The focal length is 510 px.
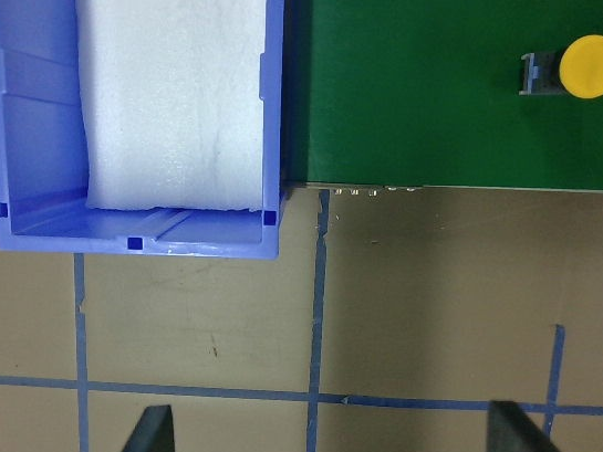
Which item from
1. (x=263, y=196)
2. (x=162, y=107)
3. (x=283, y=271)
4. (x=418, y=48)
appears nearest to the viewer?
(x=263, y=196)

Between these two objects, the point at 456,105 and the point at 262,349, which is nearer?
the point at 456,105

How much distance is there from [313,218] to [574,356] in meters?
0.296

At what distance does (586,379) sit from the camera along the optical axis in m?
0.523

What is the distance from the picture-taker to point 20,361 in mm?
524

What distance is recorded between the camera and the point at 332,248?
50.2 centimetres

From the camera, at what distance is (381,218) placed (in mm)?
497

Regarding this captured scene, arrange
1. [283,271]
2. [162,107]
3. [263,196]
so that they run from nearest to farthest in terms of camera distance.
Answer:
1. [263,196]
2. [162,107]
3. [283,271]

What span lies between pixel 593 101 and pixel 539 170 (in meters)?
0.066

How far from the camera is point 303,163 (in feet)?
1.349

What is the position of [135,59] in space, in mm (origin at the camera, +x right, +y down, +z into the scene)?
(-143, -144, 440)

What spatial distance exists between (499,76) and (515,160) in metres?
0.066

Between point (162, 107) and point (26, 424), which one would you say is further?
point (26, 424)

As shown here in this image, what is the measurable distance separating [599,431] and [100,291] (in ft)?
1.738

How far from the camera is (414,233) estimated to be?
0.499 metres

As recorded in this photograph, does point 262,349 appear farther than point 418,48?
Yes

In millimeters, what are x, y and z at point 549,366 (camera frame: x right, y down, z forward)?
(249, 141, 520)

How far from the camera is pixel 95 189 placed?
0.459 meters

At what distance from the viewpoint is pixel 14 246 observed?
0.366 m

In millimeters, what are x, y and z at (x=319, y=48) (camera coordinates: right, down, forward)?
(14, -137, 397)

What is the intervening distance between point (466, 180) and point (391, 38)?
12.6cm

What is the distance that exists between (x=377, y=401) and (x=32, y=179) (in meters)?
0.384

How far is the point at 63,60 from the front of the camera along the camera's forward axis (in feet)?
1.386
